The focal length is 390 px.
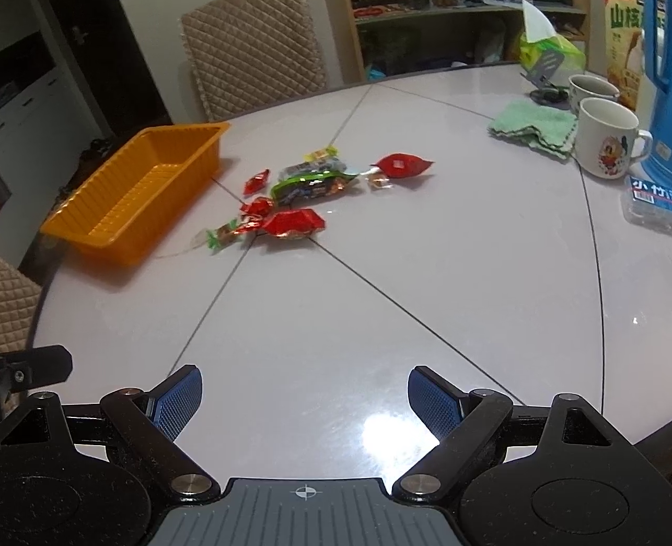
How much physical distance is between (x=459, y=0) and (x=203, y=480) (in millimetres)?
1393

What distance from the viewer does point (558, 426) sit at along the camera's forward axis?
0.070 metres

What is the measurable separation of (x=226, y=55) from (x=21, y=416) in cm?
132.8

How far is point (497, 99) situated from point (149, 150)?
0.625m

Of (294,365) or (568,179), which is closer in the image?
(294,365)

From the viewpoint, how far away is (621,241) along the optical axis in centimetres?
34.8

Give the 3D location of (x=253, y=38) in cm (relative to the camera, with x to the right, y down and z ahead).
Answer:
(-25.6, -77.1, 109.6)

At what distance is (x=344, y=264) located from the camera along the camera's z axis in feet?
1.319

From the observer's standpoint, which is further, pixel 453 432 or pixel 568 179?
pixel 568 179

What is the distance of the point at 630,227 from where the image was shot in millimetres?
358

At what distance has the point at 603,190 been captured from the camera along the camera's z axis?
0.404 m

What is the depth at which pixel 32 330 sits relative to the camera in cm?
42.2

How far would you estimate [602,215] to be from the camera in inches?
14.91

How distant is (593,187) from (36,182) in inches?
110.04

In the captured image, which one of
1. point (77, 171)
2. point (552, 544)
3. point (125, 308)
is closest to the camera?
point (552, 544)

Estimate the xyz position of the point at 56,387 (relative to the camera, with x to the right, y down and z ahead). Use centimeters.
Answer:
(-32.0, 13.3, 35.1)

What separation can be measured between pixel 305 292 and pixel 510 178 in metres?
0.292

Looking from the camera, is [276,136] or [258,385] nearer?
[258,385]

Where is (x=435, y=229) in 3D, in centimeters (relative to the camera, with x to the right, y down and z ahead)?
(10.7, -4.7, 41.0)

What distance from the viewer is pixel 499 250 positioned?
37.5 cm

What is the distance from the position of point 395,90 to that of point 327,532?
2.431 ft

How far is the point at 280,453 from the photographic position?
0.915ft

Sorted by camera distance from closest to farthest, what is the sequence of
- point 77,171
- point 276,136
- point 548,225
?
point 548,225 < point 276,136 < point 77,171
